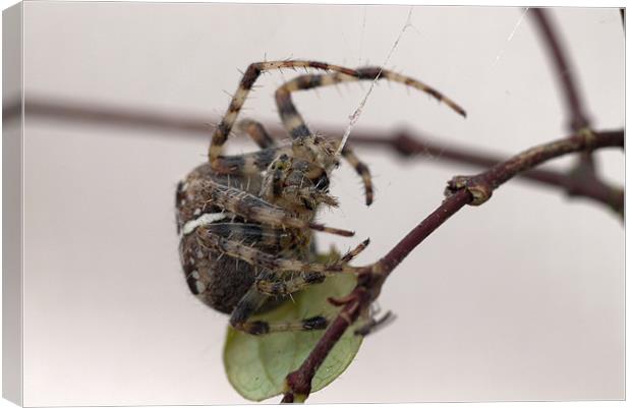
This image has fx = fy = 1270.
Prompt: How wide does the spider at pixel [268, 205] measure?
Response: Approx. 0.013 m.

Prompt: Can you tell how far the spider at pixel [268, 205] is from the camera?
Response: Approx. 0.086 m.

